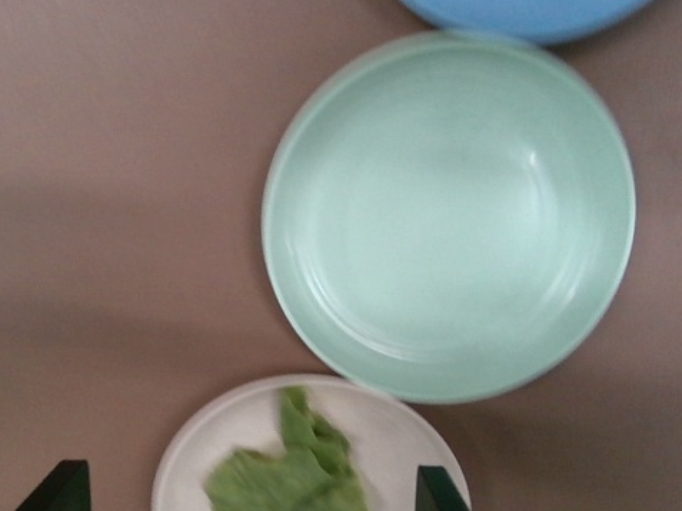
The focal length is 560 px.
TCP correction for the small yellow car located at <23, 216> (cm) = Not in view.
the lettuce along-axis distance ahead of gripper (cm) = 17.4
